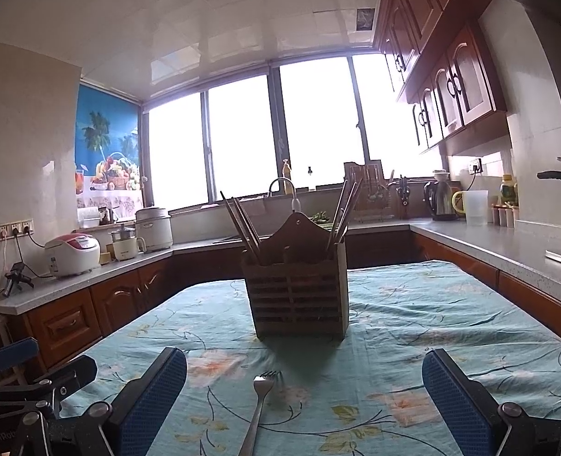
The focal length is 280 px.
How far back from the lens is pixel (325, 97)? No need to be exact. 213 centimeters.
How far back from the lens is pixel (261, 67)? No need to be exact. 219 centimeters.
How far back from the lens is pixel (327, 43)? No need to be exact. 195 centimeters.
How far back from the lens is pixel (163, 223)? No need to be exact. 184 centimeters.
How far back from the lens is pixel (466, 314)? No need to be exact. 36 centimeters.
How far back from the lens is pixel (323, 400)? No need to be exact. 24 centimeters.
